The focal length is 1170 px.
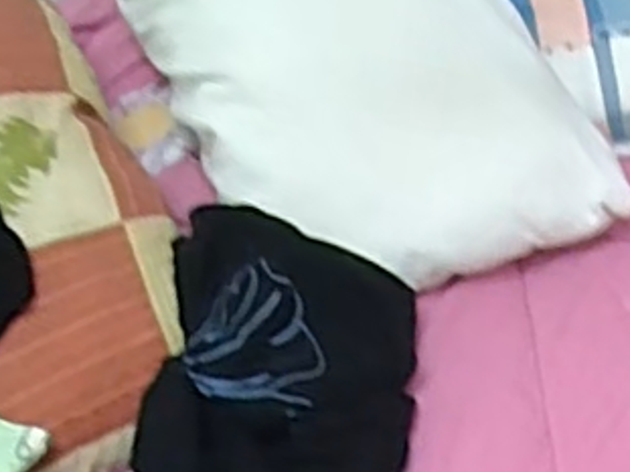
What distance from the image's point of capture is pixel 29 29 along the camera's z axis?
112.0 cm

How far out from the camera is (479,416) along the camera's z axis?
96.9cm

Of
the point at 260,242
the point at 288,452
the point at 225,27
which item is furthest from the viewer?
the point at 225,27

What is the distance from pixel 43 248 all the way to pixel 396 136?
1.005ft

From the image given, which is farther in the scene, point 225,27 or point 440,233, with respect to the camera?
point 225,27

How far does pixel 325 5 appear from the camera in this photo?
1059mm

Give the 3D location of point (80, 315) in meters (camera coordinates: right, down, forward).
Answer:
(-0.184, 0.062, 0.949)

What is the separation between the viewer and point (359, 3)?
1.045 meters

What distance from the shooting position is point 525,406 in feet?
3.181

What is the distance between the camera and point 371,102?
1024 millimetres

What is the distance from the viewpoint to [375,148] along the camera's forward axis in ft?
3.333

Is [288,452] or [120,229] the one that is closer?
[288,452]

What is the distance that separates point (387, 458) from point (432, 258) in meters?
0.199

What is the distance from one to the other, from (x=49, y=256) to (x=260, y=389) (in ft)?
0.661

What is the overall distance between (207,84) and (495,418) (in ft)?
1.348

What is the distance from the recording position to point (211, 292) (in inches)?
38.19

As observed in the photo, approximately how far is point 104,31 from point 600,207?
2.038 feet

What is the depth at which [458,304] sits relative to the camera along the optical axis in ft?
3.446

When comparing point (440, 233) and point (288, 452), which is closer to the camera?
point (288, 452)

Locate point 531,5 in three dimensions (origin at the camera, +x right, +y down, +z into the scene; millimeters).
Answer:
(227, -242, 1203)

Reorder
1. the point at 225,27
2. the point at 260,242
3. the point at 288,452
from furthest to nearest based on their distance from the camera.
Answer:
the point at 225,27, the point at 260,242, the point at 288,452

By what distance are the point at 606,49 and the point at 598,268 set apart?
23.4 cm

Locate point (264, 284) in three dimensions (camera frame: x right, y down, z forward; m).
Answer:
(-0.040, 0.039, 0.959)
